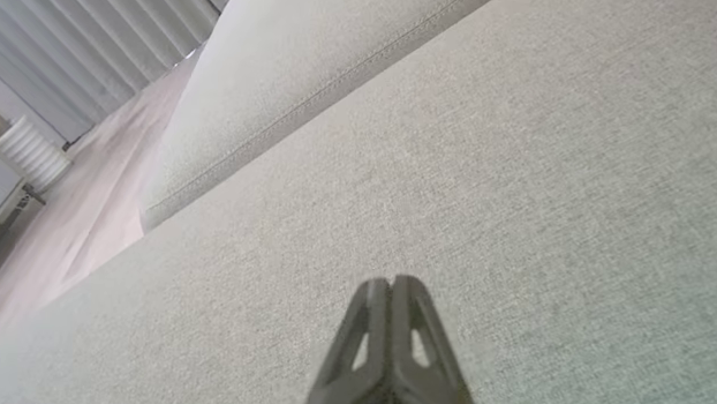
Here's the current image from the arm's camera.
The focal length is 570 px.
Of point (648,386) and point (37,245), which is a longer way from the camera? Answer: point (37,245)
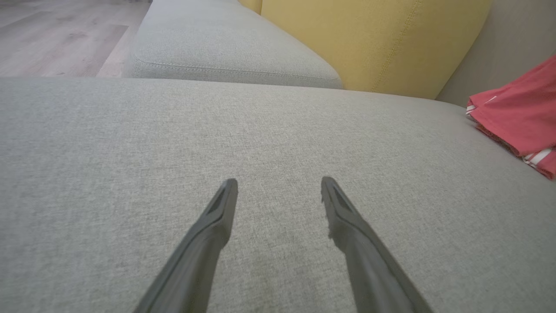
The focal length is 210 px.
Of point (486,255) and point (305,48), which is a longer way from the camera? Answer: point (305,48)
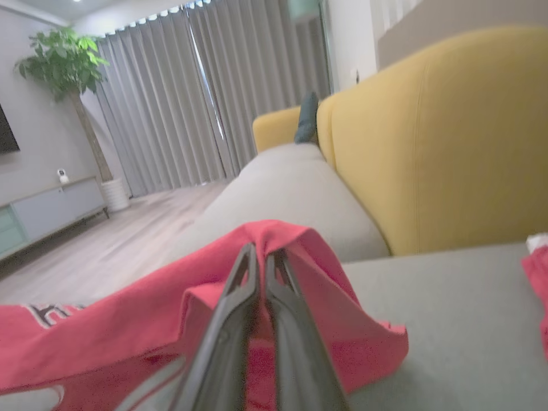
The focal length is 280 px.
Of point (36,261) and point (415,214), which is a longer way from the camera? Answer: point (36,261)
